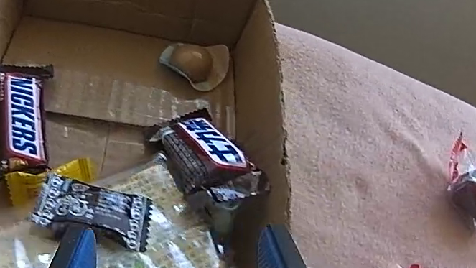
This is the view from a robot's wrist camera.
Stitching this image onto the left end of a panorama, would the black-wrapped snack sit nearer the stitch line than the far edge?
no
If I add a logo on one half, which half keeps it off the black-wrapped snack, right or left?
right
